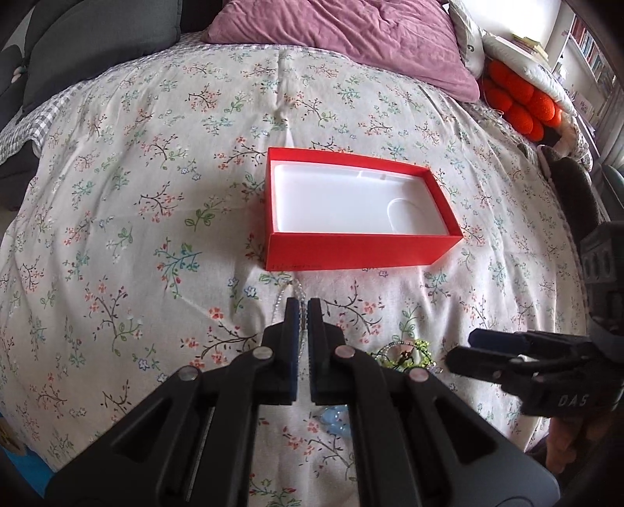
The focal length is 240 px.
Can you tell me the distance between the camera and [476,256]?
9.66 inches

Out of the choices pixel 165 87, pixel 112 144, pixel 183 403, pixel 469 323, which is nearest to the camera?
pixel 183 403

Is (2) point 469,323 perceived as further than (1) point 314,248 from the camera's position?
Yes

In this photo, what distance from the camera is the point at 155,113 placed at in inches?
11.11

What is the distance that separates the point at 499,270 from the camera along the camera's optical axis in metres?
0.25

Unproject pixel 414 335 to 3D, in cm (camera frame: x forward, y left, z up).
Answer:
(19.5, -10.5, -8.4)

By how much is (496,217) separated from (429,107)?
24.8 centimetres

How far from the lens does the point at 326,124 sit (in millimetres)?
308

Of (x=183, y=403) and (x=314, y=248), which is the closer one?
(x=183, y=403)

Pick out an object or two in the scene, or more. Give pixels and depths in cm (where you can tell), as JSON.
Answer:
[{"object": "clear bead bracelet", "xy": [298, 291]}, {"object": "open red box", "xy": [362, 249], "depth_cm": 18.4}, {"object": "orange cushion", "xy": [523, 101]}, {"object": "purple pillow", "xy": [351, 39]}]

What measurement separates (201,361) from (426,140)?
43.9cm

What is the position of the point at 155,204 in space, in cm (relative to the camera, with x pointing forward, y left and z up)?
(20.8, 14.8, 4.2)

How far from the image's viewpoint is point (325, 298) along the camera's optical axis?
0.20 metres

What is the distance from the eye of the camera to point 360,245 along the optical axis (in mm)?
177

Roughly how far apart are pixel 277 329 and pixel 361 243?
0.10 metres

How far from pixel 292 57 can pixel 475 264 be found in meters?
0.45

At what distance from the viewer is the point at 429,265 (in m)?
0.23

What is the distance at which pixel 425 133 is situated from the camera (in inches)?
13.75
